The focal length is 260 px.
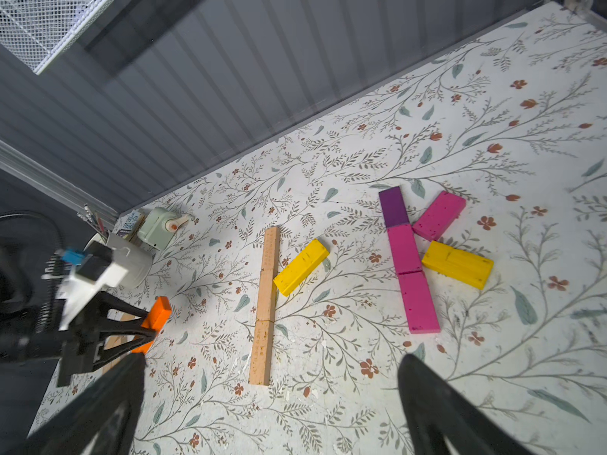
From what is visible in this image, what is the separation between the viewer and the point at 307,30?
45.8 cm

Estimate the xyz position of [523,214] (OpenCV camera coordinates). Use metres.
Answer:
(0.241, -0.014, 0.317)

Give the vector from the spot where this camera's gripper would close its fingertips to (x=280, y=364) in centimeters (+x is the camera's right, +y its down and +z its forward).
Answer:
(-2.2, 12.3, 25.0)

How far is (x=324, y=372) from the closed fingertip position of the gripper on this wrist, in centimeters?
25.5

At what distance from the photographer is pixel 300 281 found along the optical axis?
388mm

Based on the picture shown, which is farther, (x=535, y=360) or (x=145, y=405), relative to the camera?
(x=145, y=405)

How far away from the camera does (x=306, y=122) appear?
0.580 metres

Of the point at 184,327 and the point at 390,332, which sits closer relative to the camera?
the point at 390,332

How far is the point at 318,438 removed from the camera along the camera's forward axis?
291 millimetres

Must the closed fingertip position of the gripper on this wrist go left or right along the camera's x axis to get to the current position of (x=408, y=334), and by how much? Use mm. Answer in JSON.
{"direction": "right", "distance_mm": 126}

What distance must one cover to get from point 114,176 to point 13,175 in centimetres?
25.0

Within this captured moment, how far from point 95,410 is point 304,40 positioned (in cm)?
55.0

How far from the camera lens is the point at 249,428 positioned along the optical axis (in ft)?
1.059

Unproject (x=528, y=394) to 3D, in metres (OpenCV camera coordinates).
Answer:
(0.191, 0.134, 0.249)

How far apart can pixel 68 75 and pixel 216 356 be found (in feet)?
2.040

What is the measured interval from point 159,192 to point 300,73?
55.2 cm

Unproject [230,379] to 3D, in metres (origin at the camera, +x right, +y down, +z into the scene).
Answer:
(-0.108, 0.206, 0.363)

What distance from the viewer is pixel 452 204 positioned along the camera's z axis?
13.41 inches

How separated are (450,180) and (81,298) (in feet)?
1.561

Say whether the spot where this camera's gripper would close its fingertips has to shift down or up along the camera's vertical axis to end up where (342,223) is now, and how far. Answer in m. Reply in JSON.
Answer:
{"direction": "up", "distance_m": 0.056}

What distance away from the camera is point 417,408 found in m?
0.090

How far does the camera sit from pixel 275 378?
0.340 metres

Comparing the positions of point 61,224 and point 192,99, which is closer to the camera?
point 192,99

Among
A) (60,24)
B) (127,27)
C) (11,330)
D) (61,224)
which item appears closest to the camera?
(11,330)

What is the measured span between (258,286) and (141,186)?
1.875 ft

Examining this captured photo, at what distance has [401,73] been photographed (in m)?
0.517

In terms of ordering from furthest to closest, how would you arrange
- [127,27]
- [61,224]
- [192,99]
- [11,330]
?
[61,224] → [192,99] → [127,27] → [11,330]
